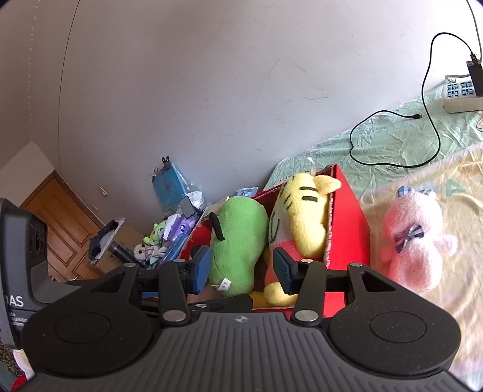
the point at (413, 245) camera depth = 18.5 centimeters.
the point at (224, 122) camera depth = 76.0 centimeters.
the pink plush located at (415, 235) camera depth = 18.6 centimeters.
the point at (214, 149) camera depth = 86.0 centimeters.
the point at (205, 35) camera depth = 55.6 centimeters.
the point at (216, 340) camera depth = 4.7 centimeters.
